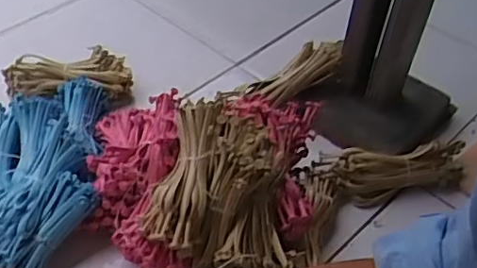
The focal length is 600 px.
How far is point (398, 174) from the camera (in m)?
0.907
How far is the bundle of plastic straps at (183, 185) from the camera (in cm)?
79.2
